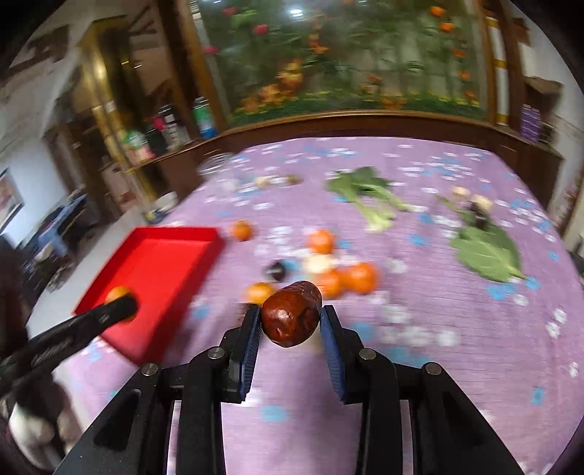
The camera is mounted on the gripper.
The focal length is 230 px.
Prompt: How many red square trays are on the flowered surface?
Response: There is one red square tray.

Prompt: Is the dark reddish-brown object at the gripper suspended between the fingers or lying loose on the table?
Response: It is suspended between the tips of the gripper's fingers.

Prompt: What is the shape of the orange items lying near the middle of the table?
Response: Roughly round

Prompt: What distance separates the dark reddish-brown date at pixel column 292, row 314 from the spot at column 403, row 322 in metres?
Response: 0.155 m

